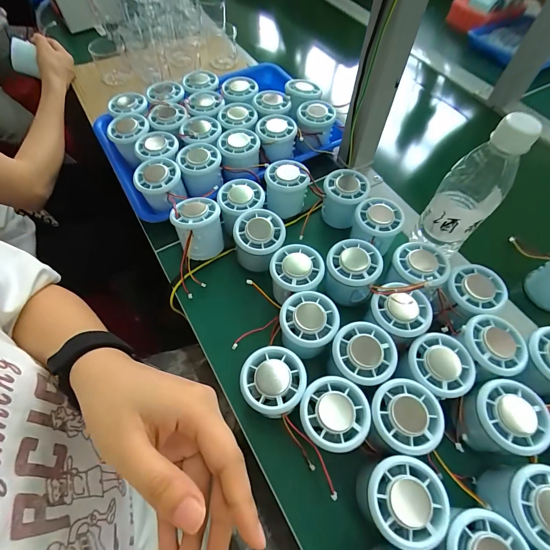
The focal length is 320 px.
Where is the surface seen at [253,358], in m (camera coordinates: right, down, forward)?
(-0.020, 0.076, 0.289)

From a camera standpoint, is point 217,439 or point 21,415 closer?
point 217,439

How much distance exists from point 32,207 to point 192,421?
0.469 meters

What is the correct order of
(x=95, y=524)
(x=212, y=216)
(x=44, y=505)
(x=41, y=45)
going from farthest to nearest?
(x=41, y=45) > (x=212, y=216) > (x=95, y=524) > (x=44, y=505)

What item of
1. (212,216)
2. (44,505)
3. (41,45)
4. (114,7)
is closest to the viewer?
(44,505)

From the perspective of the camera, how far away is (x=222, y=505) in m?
0.191

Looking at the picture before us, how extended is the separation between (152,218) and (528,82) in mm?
642

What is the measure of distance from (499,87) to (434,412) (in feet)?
1.862

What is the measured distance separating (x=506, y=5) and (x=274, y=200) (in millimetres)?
693

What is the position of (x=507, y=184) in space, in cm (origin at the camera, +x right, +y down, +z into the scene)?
(22.4, -8.7, 30.9)

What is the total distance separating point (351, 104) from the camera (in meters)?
0.393

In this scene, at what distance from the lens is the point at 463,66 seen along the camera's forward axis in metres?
0.733

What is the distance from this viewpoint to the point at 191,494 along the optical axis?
169 mm

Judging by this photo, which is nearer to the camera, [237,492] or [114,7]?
[237,492]

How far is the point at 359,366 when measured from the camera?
0.926ft

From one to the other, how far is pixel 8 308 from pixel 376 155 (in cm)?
109.2

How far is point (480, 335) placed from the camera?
29.9 centimetres

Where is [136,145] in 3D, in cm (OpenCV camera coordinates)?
(-18.5, -17.2, 42.8)

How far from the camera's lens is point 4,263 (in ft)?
0.986

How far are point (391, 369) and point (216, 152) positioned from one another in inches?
13.01

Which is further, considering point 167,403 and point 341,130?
point 341,130

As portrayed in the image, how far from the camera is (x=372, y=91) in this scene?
1.142 feet

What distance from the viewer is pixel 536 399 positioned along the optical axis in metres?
0.268
